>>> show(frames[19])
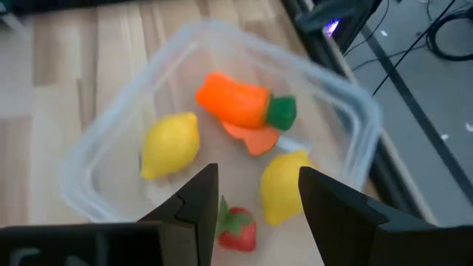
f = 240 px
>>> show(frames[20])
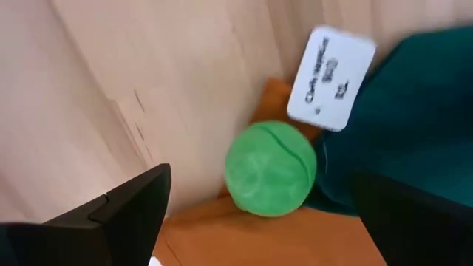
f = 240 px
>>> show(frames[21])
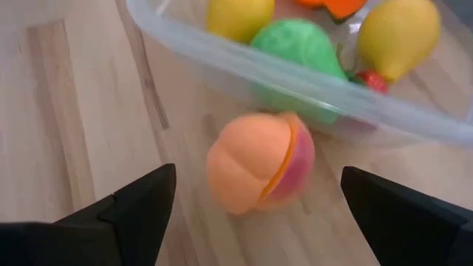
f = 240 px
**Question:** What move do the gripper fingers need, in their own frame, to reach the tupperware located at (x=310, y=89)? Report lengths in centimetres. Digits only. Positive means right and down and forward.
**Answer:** (+2.1, -3.9, +0.3)

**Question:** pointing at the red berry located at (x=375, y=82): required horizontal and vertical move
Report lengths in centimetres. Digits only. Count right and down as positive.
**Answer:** (+7.1, -3.5)

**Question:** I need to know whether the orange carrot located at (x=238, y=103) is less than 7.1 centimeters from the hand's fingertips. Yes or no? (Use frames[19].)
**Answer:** No

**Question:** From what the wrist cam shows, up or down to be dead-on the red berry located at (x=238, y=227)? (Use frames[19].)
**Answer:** down

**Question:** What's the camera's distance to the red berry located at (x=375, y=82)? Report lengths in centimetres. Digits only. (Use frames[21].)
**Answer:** 13.8

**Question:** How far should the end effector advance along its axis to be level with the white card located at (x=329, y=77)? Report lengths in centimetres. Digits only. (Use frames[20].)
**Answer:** 3.9

